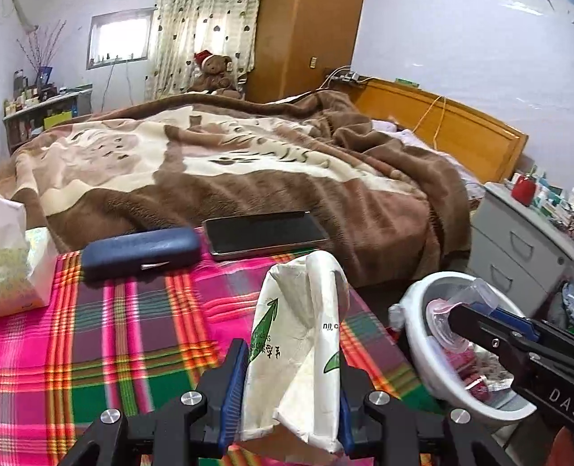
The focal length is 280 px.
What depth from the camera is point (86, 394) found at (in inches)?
5.95

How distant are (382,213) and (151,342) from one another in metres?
0.618

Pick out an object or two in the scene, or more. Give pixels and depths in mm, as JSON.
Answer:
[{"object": "wrapper", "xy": [299, 355], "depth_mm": 92}]

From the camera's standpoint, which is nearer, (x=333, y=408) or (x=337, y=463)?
(x=333, y=408)

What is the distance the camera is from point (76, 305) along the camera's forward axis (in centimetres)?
22.1

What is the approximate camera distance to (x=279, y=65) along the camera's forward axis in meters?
1.764

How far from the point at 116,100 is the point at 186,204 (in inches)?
88.16

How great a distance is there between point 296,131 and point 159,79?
1646mm

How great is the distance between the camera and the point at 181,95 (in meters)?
1.258

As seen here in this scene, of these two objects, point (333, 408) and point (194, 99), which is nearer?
point (333, 408)

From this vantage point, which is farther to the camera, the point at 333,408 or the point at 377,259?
the point at 377,259

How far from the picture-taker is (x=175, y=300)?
255 mm

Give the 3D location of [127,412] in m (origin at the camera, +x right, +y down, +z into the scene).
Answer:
(-0.124, 0.131, 0.152)

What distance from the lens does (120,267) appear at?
0.854ft

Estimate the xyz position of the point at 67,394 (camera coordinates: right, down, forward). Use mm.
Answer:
(-186, 125, 144)

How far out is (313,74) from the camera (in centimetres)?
179.5

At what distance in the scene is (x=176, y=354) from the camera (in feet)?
0.675

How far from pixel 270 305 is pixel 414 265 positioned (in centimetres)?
76.3
